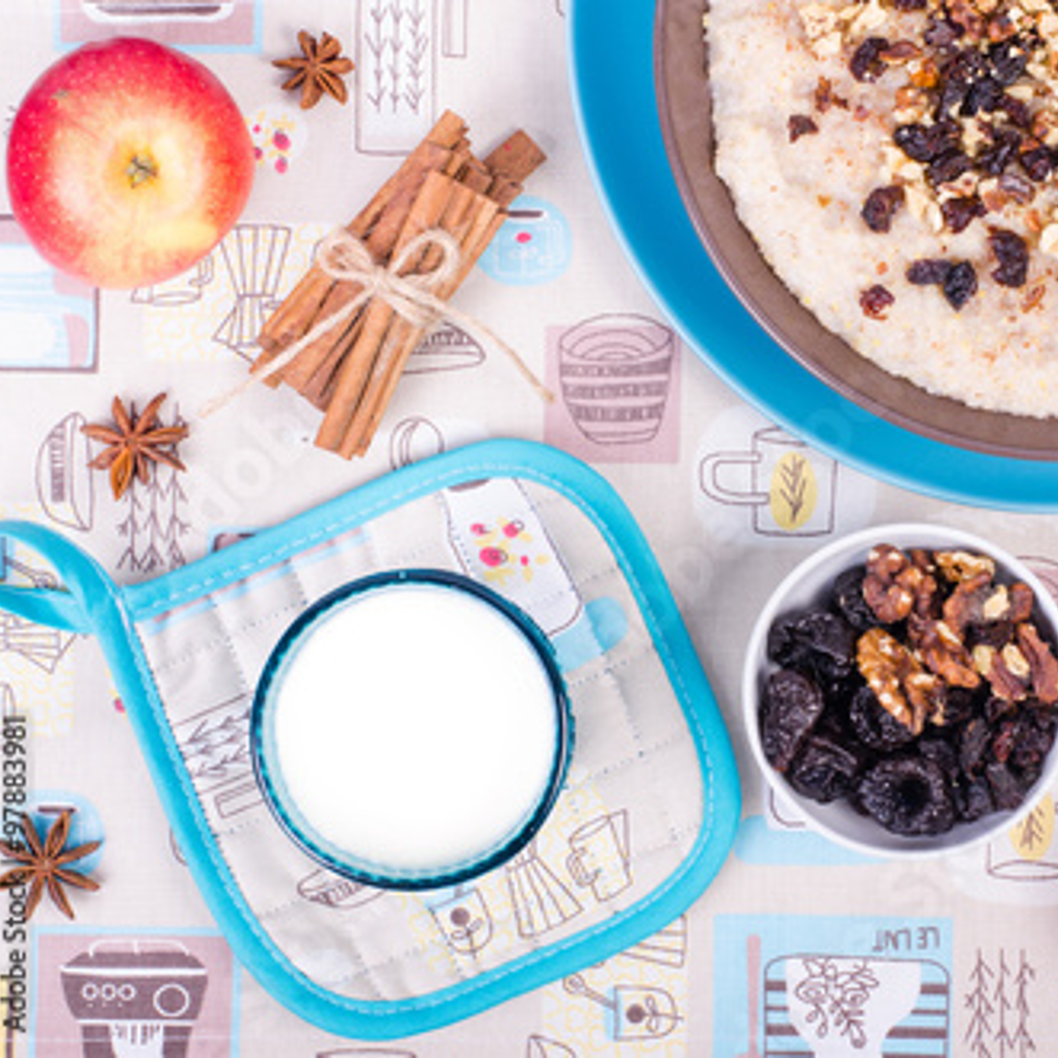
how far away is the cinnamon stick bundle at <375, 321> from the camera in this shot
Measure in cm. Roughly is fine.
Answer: about 52 cm
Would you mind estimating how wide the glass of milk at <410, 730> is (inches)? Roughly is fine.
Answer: about 4 in
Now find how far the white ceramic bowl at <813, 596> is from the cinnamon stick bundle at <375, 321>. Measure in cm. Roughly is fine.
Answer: about 15 cm
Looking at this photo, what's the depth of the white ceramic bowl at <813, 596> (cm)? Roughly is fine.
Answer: about 52 cm
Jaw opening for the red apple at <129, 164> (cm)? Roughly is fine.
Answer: about 7 cm
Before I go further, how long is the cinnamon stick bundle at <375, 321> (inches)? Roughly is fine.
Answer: about 4 in
